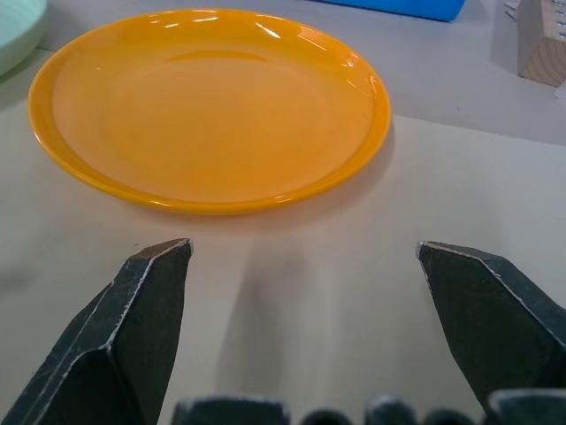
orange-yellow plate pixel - (212, 105)
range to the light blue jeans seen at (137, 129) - Not in view
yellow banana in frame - N
